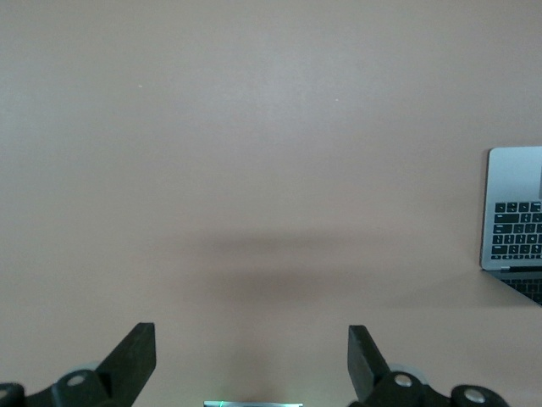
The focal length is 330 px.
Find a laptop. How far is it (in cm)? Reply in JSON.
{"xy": [511, 253], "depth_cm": 56.5}
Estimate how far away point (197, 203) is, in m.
0.577
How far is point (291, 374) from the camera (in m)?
0.626
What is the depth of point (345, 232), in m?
0.575
